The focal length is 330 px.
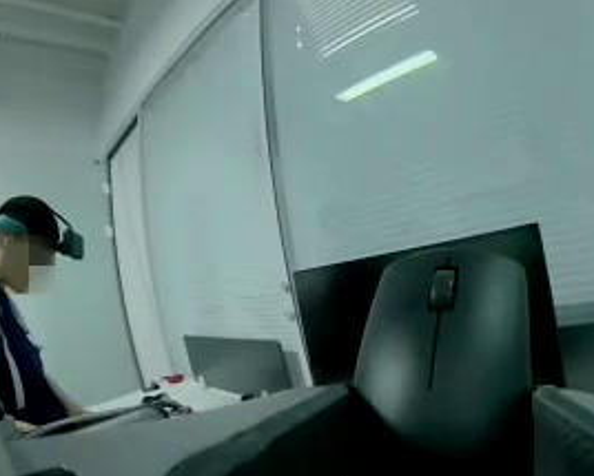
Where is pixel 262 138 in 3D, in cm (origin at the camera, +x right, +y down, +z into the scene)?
(-12.9, -34.0, 119.4)

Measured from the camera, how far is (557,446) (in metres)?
0.068

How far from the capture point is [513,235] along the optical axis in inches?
16.74

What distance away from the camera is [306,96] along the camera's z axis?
1048mm

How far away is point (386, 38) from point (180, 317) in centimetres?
163.5

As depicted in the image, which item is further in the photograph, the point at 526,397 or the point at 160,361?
the point at 160,361

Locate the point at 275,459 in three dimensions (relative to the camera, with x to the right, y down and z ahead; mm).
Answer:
(-9, 55, 81)

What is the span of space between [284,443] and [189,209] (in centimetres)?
168.8

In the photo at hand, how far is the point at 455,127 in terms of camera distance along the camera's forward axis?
67.7 centimetres

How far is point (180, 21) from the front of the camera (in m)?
1.820

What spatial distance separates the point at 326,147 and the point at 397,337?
0.929 metres

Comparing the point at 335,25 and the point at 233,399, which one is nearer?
the point at 335,25

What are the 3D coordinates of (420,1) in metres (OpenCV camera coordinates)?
(0.269, -0.629, 0.727)

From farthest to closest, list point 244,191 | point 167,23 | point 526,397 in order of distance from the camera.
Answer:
1. point 167,23
2. point 244,191
3. point 526,397

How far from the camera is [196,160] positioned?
1624mm

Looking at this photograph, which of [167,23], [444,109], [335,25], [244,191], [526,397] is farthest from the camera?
[167,23]

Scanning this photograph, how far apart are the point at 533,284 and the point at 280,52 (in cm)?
113.1

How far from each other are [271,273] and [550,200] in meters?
0.911

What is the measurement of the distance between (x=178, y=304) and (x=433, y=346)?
1903 mm

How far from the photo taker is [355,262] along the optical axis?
69.9 centimetres

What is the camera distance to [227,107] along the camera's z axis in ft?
4.627

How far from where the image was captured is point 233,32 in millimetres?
1399
